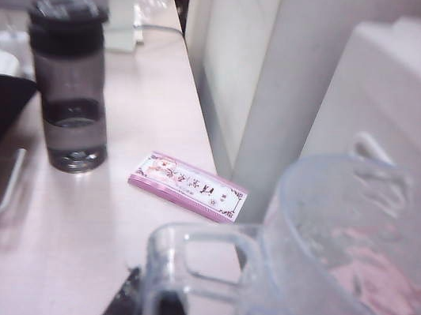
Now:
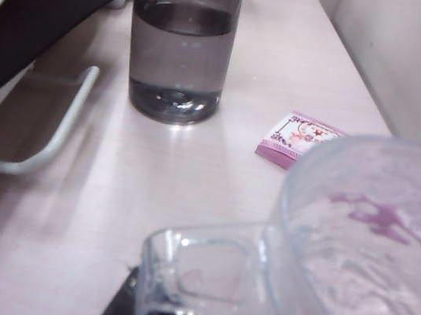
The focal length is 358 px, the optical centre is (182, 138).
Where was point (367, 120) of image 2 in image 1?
[199, 149]
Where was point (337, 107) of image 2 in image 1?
[182, 143]
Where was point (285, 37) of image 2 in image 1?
[157, 91]
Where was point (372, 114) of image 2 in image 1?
[203, 144]
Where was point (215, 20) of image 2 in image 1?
[90, 114]
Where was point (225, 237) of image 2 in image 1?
[105, 234]
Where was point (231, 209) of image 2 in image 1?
[110, 219]
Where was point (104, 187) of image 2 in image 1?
[38, 220]
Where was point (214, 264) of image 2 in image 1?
[99, 248]
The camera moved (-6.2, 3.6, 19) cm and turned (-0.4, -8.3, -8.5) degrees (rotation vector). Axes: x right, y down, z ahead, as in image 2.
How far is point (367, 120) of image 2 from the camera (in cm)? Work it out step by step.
Match in image 1: (199, 149)
Lens distortion: small
Corrected for the turn = (199, 149) rotated by (0.4, 8.3, 8.5) degrees = (250, 153)
Shift in x = 250 - 367 = -117 px
Pixels from centre = 250 - 182 = 68 px
Depth = (focal length × move right - pixels from centre × move ahead) / shift = (358 × (-6.2) - 68 × 19) / (-117) = (-2219.6 - 1292) / (-117) = -3511.6 / (-117) = 30.0 cm
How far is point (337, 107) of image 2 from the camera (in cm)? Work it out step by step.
Match in image 1: (182, 143)
Lens distortion: small
Corrected for the turn = (182, 143) rotated by (0.4, 8.3, 8.5) degrees = (233, 144)
Shift in x = 233 - 337 = -104 px
Pixels from centre = 233 - 182 = 51 px
Depth = (focal length × move right - pixels from centre × move ahead) / shift = (358 × (-6.2) - 51 × 19) / (-104) = (-2219.6 - 969) / (-104) = -3188.6 / (-104) = 30.7 cm
